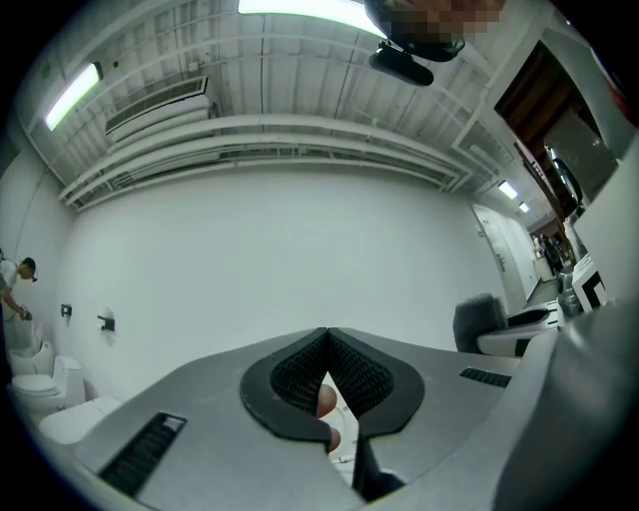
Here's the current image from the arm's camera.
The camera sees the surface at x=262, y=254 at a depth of 97.9 cm.
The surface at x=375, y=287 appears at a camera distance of 102.5 cm.
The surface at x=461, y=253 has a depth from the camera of 139.1 cm.
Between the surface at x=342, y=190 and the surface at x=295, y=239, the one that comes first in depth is the surface at x=295, y=239.
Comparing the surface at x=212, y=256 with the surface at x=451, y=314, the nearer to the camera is the surface at x=212, y=256.
